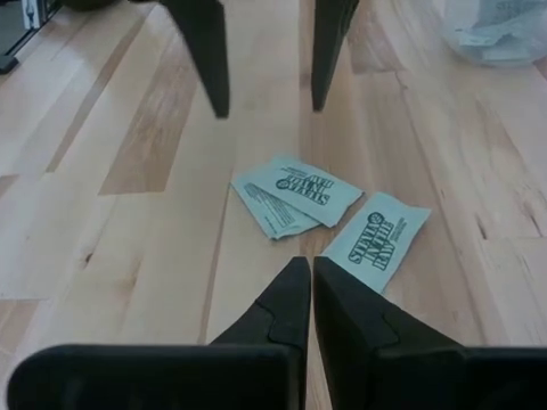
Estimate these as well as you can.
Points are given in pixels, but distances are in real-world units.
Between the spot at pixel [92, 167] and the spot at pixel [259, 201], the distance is 12.8cm.
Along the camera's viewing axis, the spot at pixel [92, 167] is 26.3cm out.
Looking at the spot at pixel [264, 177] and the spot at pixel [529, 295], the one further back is the spot at pixel [264, 177].
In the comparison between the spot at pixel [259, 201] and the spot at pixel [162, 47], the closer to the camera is the spot at pixel [259, 201].
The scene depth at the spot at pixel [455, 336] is 15.4cm.
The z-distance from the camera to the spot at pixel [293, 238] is 19.8cm.
